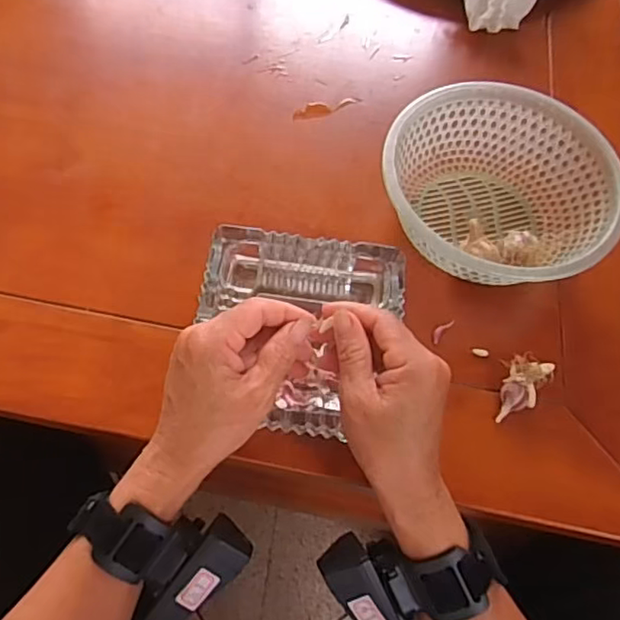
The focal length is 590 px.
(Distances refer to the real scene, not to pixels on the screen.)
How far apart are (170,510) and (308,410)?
4.81 inches

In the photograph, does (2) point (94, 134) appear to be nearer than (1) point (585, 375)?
No

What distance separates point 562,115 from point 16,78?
0.50 meters

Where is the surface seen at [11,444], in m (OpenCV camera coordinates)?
(-0.270, 0.122, 0.526)

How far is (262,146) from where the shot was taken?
53.2cm

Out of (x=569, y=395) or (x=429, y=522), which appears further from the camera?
(x=569, y=395)

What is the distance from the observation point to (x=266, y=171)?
0.52 metres

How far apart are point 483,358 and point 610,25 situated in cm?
43.3

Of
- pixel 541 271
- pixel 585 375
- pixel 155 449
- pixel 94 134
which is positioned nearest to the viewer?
pixel 155 449

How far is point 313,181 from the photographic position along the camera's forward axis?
1.703 ft

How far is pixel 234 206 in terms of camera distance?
0.50 meters

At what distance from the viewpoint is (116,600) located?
325mm

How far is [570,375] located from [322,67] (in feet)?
1.18

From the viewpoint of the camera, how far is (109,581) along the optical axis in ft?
1.04

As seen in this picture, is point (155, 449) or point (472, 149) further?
point (472, 149)

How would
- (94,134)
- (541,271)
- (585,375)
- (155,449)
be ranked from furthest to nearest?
1. (94,134)
2. (585,375)
3. (541,271)
4. (155,449)

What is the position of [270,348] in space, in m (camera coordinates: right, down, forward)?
(-0.024, 0.022, 0.353)

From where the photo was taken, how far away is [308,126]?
54.6cm

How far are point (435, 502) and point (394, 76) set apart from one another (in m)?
0.41

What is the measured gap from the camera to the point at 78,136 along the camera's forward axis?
0.52m

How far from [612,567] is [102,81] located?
0.67 metres

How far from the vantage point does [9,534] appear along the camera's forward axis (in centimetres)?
51.0

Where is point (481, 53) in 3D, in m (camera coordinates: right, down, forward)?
(0.177, -0.267, 0.614)
